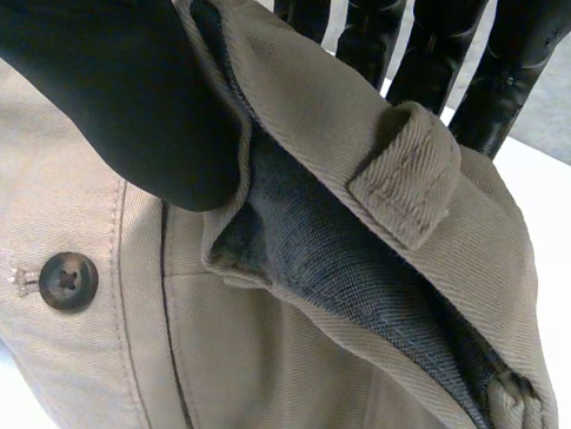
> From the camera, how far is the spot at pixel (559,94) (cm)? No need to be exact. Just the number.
57
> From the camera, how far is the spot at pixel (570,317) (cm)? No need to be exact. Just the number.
33
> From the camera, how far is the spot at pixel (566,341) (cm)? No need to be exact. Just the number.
31
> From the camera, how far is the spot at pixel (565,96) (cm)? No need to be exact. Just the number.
57
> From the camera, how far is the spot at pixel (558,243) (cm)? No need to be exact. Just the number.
42
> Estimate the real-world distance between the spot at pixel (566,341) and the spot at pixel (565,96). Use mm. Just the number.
385
